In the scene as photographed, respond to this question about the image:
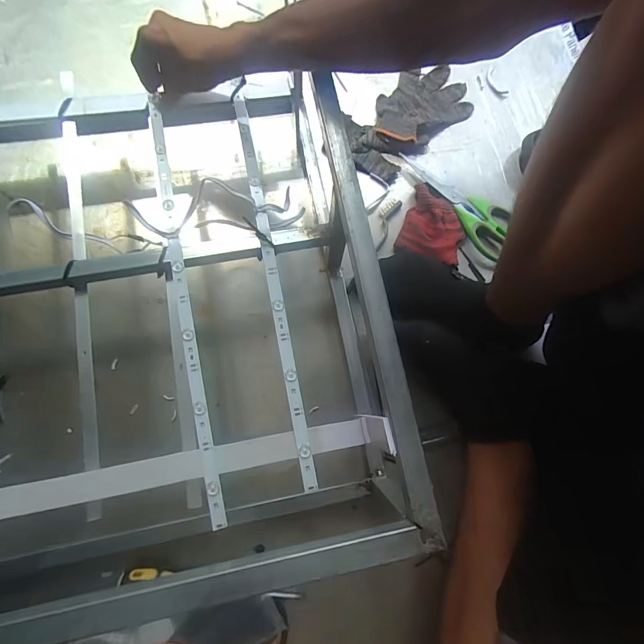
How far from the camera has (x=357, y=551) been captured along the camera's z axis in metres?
0.254

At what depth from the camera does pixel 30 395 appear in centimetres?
45.1

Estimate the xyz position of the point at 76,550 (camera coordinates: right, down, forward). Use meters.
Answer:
(-0.272, 0.253, 0.397)

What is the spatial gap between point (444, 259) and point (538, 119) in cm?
32.4

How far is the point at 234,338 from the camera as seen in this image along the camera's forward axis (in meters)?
0.489

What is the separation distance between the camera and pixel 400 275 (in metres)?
0.507

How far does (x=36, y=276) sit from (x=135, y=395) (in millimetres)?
177

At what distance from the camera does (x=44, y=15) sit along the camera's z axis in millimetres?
535

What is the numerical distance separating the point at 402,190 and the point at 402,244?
0.092m

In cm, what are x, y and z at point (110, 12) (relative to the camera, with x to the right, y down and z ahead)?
(-32.1, -46.9, 54.4)

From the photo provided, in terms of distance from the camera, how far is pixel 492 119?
0.606 meters

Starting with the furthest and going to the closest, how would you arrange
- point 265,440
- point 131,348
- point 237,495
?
point 131,348, point 237,495, point 265,440

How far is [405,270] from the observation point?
50.9 cm

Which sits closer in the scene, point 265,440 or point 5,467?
point 265,440

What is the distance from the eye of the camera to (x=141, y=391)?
0.467m

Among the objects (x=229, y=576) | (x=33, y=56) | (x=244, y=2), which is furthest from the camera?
(x=244, y=2)

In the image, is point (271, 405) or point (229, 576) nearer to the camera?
point (229, 576)

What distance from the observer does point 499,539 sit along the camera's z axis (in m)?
0.395

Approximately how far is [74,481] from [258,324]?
259 millimetres

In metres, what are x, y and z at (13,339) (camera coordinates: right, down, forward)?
(-0.385, 0.022, 0.449)

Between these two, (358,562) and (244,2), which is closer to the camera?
(358,562)

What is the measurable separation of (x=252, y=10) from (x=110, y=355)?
0.615 meters

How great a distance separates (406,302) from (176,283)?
29.1 cm
